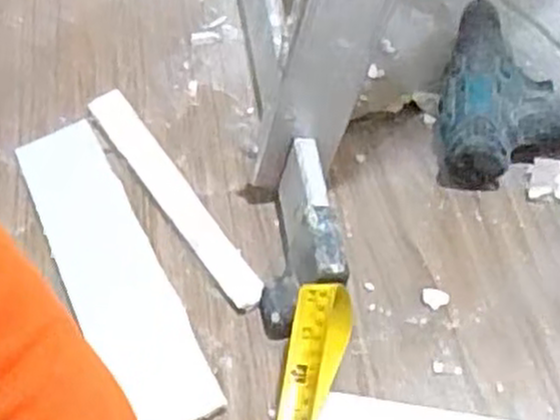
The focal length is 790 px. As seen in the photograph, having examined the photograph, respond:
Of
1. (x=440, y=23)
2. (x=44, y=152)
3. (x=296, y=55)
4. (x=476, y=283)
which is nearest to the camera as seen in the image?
(x=296, y=55)

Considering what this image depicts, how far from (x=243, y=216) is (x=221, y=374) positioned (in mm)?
139

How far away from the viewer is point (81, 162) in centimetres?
69.4

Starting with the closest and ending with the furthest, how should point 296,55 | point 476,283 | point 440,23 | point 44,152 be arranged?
point 296,55, point 476,283, point 44,152, point 440,23

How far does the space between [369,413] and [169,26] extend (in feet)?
1.45

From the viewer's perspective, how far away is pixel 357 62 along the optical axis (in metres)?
0.53

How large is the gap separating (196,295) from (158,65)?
250 millimetres

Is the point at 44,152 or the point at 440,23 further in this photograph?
the point at 440,23

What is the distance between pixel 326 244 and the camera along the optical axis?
53.9 centimetres

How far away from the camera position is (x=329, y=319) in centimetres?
50.1

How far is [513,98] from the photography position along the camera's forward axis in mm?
650

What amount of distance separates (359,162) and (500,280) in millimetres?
158

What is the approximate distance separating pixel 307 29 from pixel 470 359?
0.854 ft

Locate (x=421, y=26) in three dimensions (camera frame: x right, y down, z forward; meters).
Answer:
(0.141, -0.183, 0.781)

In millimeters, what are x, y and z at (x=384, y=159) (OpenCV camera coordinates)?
(90, -43, 678)

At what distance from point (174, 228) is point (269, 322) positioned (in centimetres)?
12.3

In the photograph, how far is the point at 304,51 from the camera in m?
0.53

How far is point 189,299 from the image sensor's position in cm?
60.6

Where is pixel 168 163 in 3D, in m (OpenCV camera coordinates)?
(-0.096, -0.040, 0.684)

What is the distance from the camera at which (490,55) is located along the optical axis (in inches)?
26.24

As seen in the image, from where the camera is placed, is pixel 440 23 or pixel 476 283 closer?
pixel 476 283

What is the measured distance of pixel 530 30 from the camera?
2.492 feet

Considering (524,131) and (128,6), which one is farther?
(128,6)
